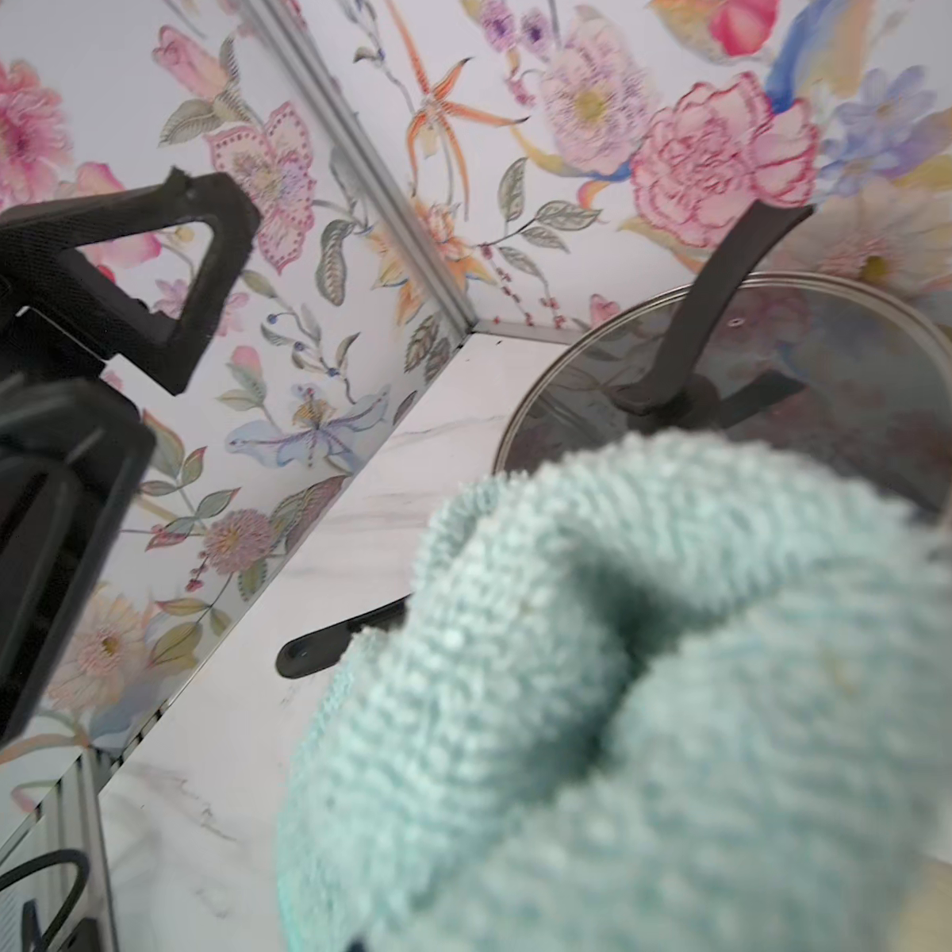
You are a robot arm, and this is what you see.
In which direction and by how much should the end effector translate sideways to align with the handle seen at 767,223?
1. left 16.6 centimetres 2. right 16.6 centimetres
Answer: 2. right 16.6 centimetres
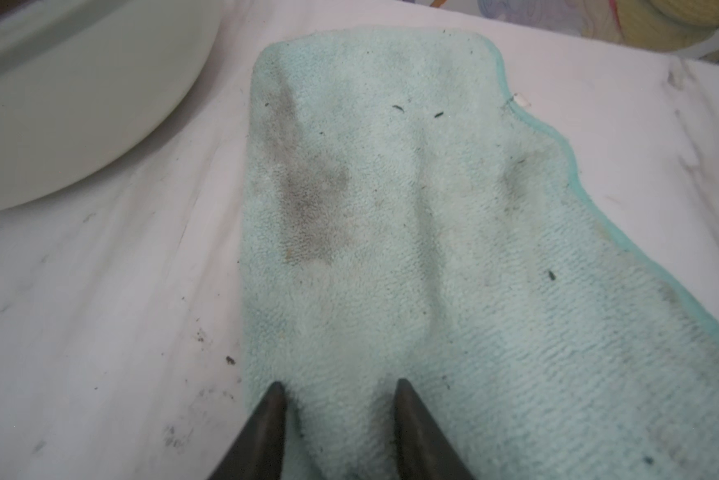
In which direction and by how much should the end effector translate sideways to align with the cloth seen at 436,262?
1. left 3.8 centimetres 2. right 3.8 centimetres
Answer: 2. right 3.8 centimetres
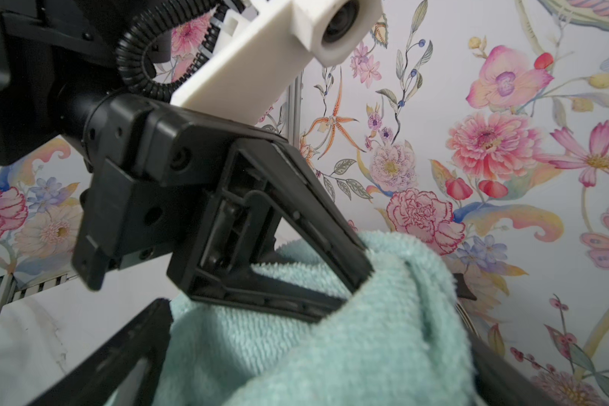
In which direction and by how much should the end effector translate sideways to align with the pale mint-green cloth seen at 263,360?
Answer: Left 1.1 centimetres
